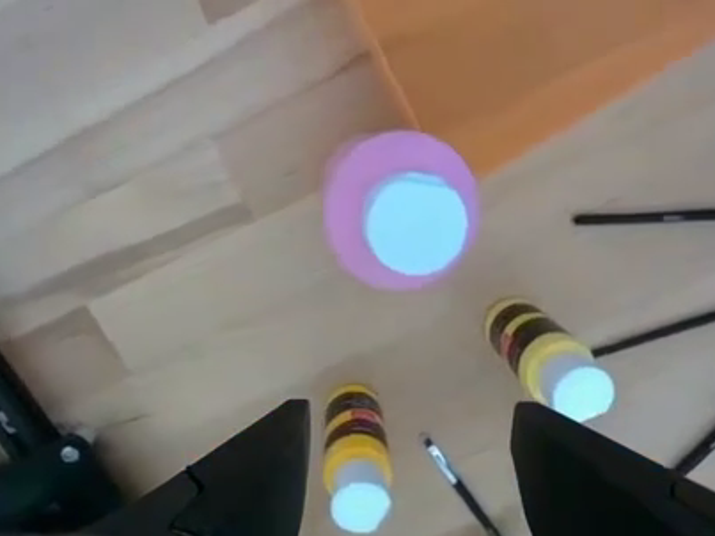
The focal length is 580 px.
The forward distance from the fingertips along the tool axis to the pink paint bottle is 2.3 in.
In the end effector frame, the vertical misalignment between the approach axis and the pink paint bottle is 1.3 in up.
